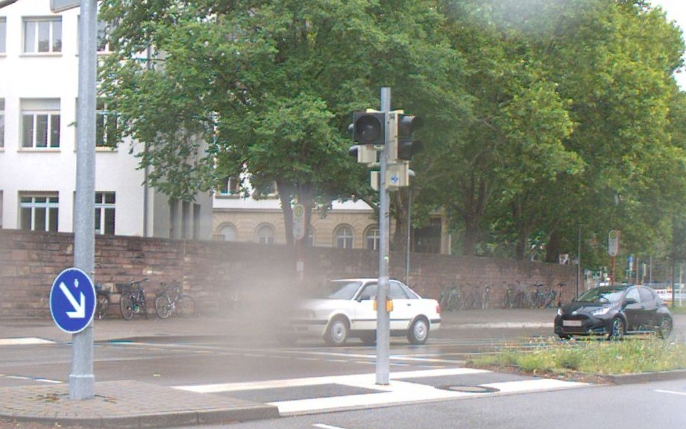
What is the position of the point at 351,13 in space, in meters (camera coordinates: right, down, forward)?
(0.25, -5.75, 36.65)

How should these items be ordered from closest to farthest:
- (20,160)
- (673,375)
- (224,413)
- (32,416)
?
1. (32,416)
2. (224,413)
3. (673,375)
4. (20,160)

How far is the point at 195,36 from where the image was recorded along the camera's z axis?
37.3m

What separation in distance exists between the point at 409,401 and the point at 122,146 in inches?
1373

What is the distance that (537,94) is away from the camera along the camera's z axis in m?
41.7

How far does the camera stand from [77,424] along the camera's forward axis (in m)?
10.1

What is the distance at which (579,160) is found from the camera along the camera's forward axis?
4997 centimetres

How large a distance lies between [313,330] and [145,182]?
22.9 meters

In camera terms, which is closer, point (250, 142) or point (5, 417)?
point (5, 417)

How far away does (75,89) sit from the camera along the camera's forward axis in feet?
153

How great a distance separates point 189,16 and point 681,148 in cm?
3416

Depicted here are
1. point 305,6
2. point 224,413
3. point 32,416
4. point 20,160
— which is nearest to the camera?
point 32,416

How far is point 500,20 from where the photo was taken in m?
49.8

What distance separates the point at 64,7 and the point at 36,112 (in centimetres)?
3611

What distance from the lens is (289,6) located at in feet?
122

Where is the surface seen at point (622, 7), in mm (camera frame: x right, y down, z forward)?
(10468, -7394, 46369)

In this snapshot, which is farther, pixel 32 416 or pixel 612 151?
pixel 612 151

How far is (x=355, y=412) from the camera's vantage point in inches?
474

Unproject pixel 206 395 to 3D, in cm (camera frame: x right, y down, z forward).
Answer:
(-138, 173, 1204)

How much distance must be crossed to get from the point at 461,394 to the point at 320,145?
72.3ft

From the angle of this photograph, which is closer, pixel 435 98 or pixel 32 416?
pixel 32 416

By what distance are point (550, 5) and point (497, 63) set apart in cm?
445

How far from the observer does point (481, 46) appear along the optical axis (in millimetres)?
41615
